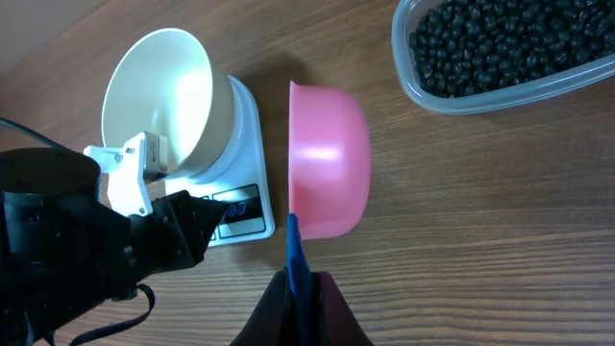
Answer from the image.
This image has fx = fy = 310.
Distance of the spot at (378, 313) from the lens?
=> Roughly 30.2 centimeters from the viewpoint.
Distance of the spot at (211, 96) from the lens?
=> Roughly 29.2 centimeters from the viewpoint.
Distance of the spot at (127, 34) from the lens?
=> Roughly 54.0 centimeters from the viewpoint.
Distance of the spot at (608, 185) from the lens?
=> Roughly 24.0 centimeters from the viewpoint.
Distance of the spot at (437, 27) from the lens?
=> Roughly 26.0 centimeters from the viewpoint.
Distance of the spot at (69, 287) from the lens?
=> Roughly 20.7 centimeters from the viewpoint.
